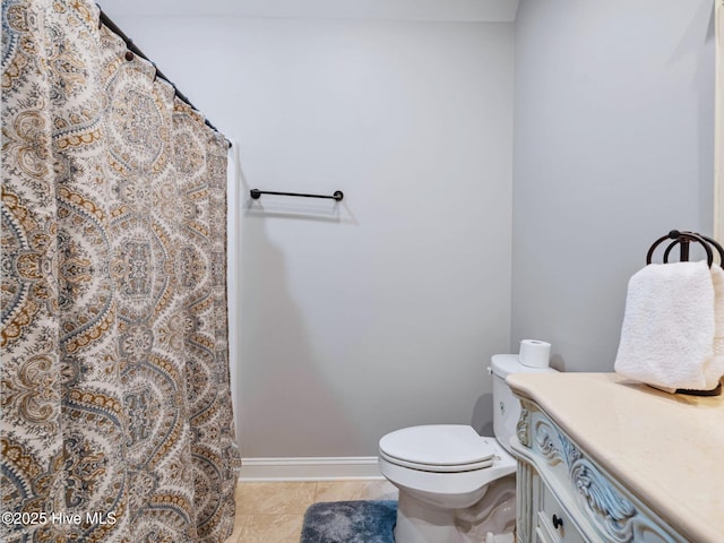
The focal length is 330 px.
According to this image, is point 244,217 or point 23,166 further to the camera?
point 244,217

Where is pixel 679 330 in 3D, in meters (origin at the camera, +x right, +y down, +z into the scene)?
(0.63, 0.12, 0.65)

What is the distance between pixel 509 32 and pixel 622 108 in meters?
0.98

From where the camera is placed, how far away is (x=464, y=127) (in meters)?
1.68

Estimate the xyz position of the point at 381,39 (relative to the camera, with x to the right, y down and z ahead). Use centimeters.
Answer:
(10, -117, 166)

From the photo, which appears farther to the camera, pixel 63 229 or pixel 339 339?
pixel 339 339

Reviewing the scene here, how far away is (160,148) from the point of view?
931 mm

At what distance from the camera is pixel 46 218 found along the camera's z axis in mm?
589

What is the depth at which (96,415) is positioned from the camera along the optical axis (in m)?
0.69

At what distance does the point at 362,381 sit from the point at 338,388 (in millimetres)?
128

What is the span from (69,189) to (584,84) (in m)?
1.53

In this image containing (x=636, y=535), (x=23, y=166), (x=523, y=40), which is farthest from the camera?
(x=523, y=40)

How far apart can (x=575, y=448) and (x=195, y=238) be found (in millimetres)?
1219

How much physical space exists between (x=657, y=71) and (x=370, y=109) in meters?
1.13

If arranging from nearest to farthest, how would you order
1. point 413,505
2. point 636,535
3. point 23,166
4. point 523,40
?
point 636,535
point 23,166
point 413,505
point 523,40

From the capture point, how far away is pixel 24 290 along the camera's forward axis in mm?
567

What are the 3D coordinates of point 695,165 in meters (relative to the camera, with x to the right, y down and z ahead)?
(0.80, -0.25, 0.79)

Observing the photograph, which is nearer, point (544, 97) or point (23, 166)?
point (23, 166)

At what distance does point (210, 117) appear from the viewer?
1667 mm

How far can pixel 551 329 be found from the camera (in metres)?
1.35

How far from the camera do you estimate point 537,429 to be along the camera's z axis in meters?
0.69

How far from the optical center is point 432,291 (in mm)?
1696

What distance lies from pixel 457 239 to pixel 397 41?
1.04 meters
